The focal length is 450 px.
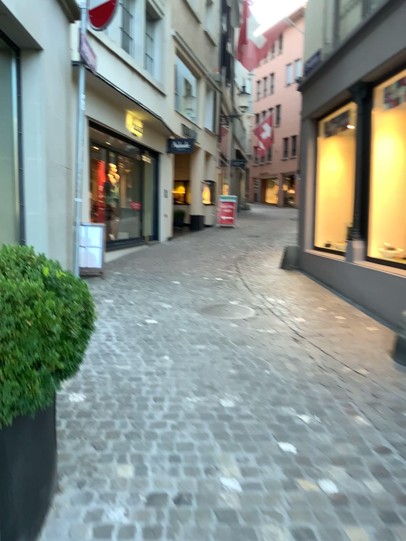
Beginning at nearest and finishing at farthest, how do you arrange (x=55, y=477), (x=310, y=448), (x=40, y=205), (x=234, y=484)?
(x=55, y=477)
(x=234, y=484)
(x=310, y=448)
(x=40, y=205)

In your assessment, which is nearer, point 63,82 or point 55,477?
point 55,477

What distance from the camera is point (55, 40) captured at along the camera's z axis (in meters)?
3.77

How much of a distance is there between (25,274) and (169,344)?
2658 millimetres

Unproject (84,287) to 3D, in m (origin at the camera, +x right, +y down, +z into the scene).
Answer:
(-0.43, 0.08, 1.66)

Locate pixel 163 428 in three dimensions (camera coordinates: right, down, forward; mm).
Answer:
(-228, 956, 2609)

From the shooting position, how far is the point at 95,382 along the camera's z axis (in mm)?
3201

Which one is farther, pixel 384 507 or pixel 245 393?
pixel 245 393

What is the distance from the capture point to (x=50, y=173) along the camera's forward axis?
393 centimetres

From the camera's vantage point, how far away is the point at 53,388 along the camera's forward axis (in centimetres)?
146

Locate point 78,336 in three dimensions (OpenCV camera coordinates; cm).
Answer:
(-44, 25, 159)

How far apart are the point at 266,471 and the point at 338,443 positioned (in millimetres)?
534

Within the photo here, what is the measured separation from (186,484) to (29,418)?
890mm

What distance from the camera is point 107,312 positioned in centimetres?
499

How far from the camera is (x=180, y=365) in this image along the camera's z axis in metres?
3.60

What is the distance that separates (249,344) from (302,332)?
2.44 ft

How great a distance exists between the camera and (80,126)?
4266 mm

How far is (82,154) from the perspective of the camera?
4383 millimetres

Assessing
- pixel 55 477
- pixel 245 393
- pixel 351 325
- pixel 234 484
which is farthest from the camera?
pixel 351 325

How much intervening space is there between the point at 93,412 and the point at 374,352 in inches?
102

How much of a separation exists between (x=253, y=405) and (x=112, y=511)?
50.3 inches

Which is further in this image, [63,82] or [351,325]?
[351,325]

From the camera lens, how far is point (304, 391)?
3.22 m
